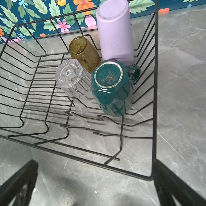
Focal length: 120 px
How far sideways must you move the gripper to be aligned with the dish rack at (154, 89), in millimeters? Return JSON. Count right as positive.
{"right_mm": 99}
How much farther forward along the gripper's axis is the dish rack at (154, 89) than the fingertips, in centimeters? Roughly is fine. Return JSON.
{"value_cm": 11}
